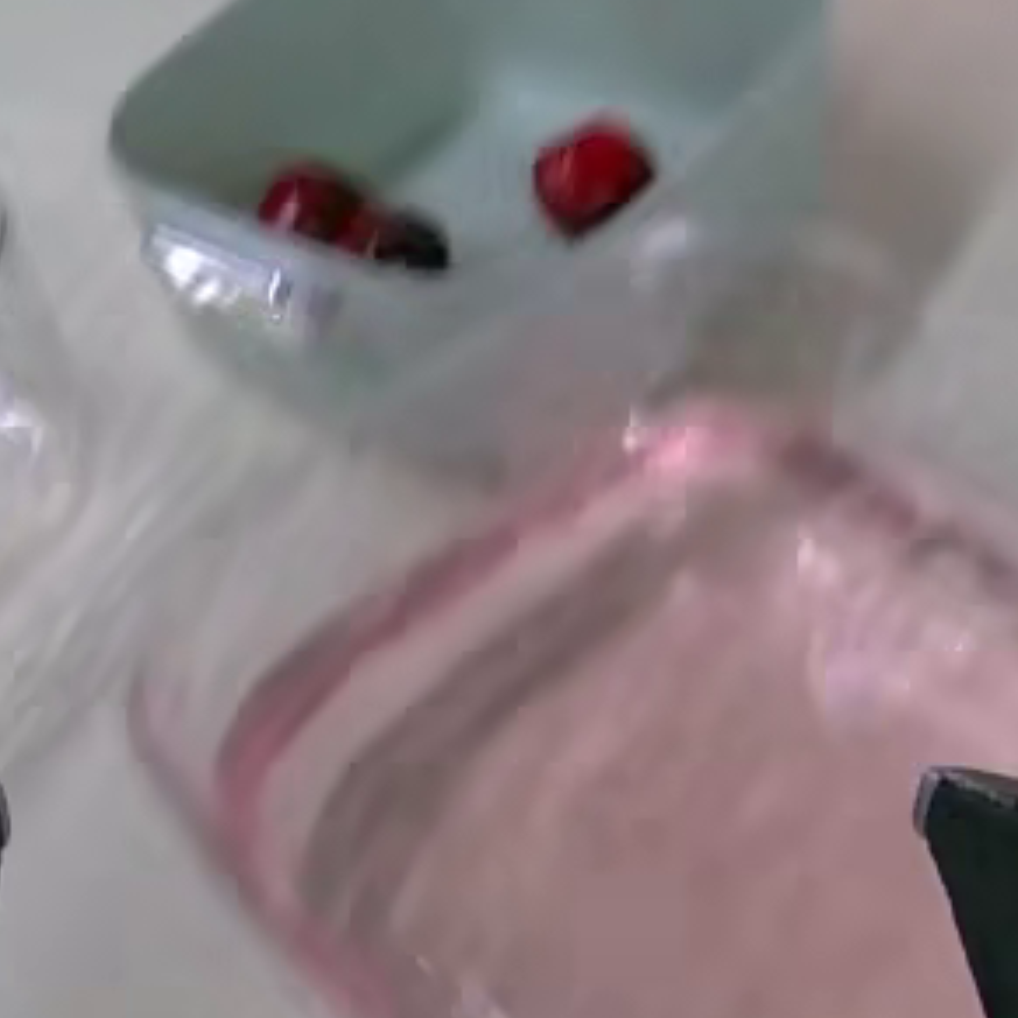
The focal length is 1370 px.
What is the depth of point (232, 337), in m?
0.33
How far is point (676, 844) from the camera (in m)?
0.25
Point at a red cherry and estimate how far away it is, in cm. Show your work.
Position in the image: (596, 166)
Opposite edges: (541, 206), (637, 142)
Span in pixels = √((637 − 541)² + (206 − 142)²) = 115 px
Real span ≈ 2.8 cm
Depth = focal length × real span ÷ span in pixels = 1370 × 2.8 ÷ 115 = 33.4 cm
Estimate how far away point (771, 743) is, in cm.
25.8
